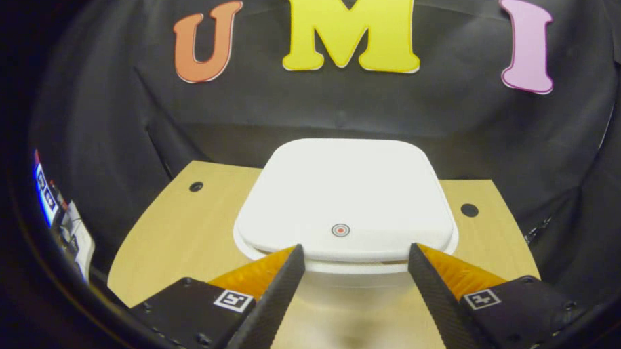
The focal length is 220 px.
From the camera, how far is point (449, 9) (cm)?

It's roughly 26.8 cm from the lens.

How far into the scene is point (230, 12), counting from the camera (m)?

0.422 m from the camera.

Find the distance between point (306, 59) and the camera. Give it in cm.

About 46.4 cm.

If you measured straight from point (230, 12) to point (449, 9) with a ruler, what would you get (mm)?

Somewhere around 585 mm.

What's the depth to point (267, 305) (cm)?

Roughly 8.5 cm.

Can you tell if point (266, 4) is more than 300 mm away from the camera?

yes

